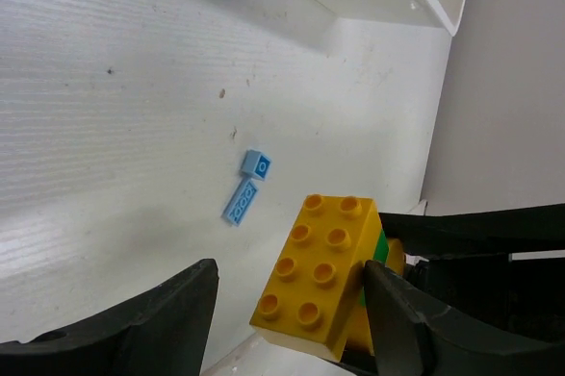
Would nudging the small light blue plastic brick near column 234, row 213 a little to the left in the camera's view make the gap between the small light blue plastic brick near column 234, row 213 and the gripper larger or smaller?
larger
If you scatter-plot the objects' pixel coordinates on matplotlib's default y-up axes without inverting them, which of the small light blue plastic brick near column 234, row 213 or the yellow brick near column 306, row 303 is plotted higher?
the yellow brick
